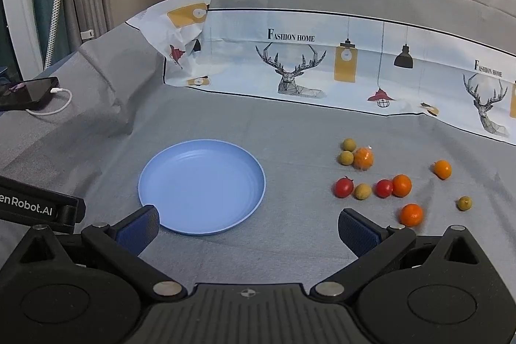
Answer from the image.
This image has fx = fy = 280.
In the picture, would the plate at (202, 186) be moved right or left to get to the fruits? Right.
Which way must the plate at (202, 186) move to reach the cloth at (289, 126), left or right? Right.
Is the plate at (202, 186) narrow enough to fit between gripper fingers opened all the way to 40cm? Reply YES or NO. YES.
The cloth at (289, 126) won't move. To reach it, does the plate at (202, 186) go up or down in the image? Up.
